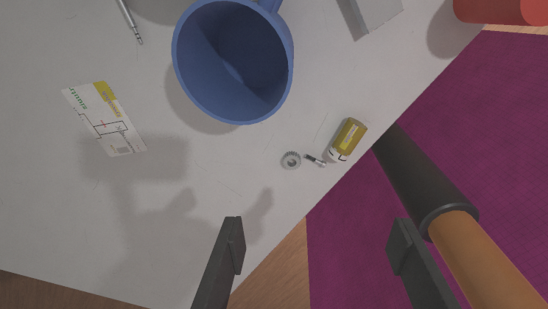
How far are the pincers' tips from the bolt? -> About 19.6 cm.
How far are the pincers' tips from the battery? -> About 17.5 cm.
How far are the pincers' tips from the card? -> About 30.1 cm.
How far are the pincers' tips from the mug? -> About 20.7 cm.
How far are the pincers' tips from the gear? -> About 19.9 cm.
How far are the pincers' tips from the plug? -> About 26.1 cm.
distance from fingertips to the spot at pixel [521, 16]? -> roughly 20.2 cm
